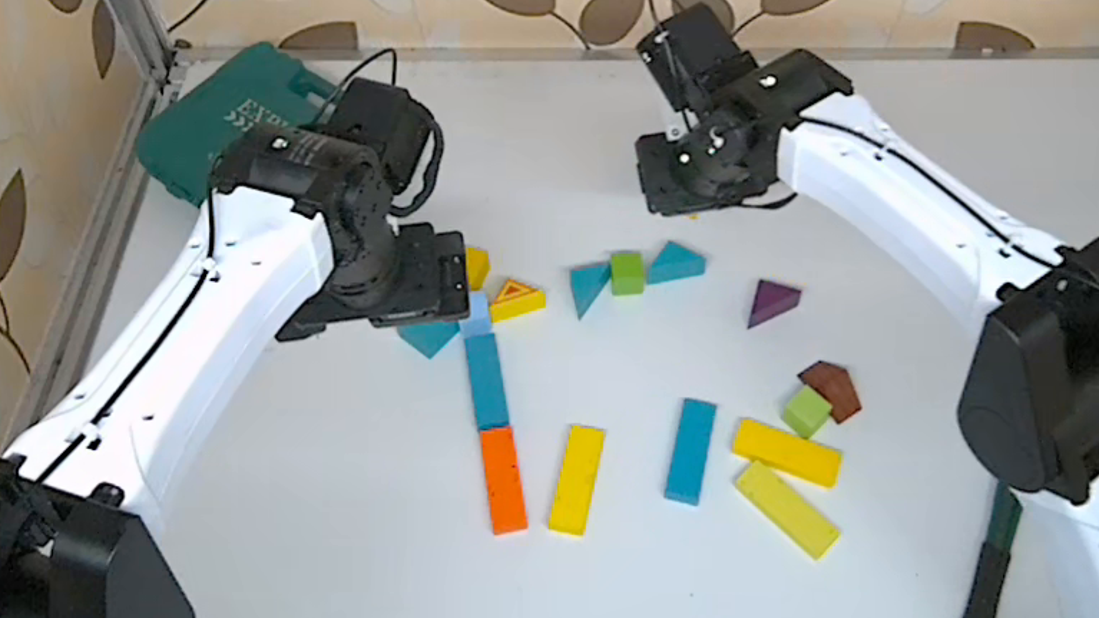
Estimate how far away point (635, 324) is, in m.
1.006
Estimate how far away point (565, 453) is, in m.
0.928
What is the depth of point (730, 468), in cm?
91.9
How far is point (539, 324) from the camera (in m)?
1.005
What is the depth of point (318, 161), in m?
0.575
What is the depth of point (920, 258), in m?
0.618
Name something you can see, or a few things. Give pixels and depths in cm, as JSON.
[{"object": "purple triangle block", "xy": [770, 300], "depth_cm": 100.0}, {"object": "orange rectangular block", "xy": [503, 486], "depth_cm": 90.1}, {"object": "yellow rectangular block", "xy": [576, 479], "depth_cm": 90.4}, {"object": "lime yellow rectangular block", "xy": [810, 529], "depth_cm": 87.7}, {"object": "yellow rectangular block", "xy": [784, 450], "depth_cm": 92.1}, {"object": "brown block", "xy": [828, 377], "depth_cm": 95.0}]
